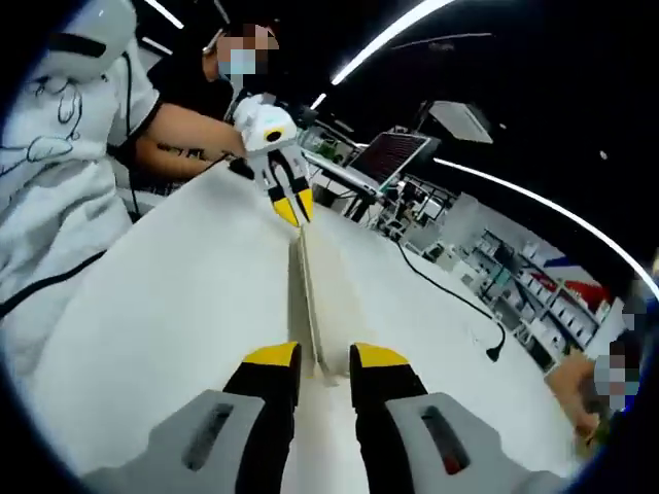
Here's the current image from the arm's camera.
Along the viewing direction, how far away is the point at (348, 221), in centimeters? About 65.9 centimeters.
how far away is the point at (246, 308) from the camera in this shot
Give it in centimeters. Roughly 16.5 centimeters from the viewpoint.
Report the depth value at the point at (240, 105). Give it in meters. Its depth is about 0.241 meters.
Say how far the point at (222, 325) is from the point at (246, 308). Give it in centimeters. Around 3.0 centimeters, point to point.
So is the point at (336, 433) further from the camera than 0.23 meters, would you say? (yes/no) No.
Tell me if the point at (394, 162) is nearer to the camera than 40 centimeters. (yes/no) No.
